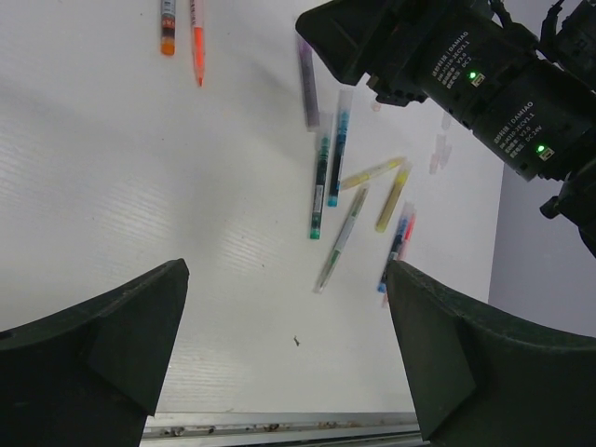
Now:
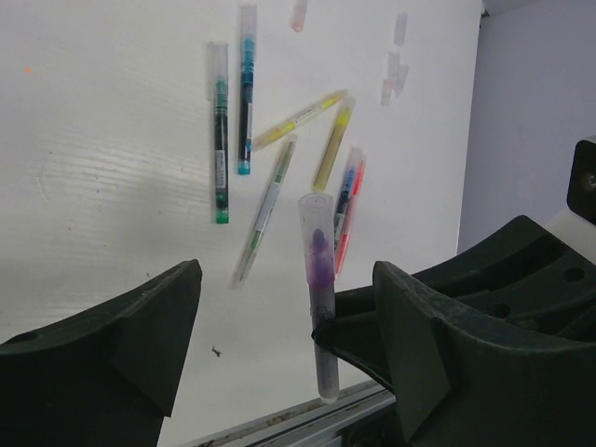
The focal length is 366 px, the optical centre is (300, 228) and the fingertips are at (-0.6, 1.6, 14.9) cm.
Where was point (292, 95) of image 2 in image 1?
[369, 155]
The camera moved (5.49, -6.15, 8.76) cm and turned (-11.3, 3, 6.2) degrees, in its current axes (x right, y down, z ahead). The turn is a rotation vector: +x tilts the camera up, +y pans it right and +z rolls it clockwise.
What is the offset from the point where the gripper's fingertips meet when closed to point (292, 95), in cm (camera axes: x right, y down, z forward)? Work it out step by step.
Match in image 1: (369, 155)
Lens distortion: small
Without the rotation = (369, 155) rotated by (11.3, -3, -6.2) degrees = (340, 70)
Parallax in x = 340 - 292 = 48 px
Pixels from centre = 340 - 300 = 40 px
Depth = (focal length * move right - pixels from centre * move ahead) / parallax = (366 * 5.49 - 40 * 8.76) / 48 = (2009.34 - 350.4) / 48 = 1658.94 / 48 = 34.6 cm
Right of the camera = (x - centre x) * depth / focal length = (292 - 300) * 34.6 / 366 = -0.8 cm
Down from the camera = (y - centre y) * depth / focal length = (95 - 228) * 34.6 / 366 = -12.6 cm
From the fingertips = (right, down, depth) - fingertips = (-0.8, -12.6, 34.6) - (-0.6, 1.6, 14.9) = (-0.2, -14.2, 19.7) cm
Would the fingertips close on that exact spot? no
